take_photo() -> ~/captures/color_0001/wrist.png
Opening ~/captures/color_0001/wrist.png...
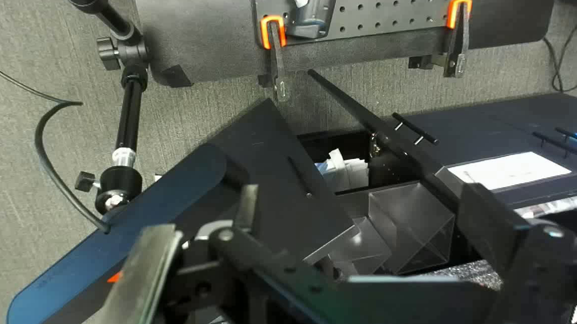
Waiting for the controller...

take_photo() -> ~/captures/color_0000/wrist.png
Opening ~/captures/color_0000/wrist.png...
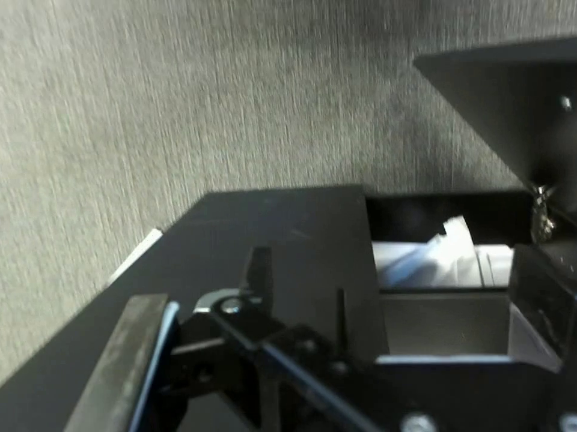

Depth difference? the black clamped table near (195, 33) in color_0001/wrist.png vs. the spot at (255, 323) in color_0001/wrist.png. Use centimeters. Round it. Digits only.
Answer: 37
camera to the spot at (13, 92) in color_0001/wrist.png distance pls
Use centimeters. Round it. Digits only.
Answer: 113
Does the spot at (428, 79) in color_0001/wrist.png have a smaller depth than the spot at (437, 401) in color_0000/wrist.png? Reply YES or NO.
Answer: NO
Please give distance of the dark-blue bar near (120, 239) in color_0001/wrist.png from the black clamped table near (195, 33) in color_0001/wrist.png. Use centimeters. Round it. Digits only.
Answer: 32
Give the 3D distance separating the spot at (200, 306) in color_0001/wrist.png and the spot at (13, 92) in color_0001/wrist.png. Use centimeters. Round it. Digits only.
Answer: 132
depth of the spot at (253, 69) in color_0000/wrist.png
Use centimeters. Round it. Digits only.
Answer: 90
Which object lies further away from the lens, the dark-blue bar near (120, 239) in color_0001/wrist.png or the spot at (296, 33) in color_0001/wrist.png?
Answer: spot at (296, 33) in color_0001/wrist.png
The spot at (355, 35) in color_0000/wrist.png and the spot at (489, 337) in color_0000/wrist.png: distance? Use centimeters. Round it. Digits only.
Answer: 60
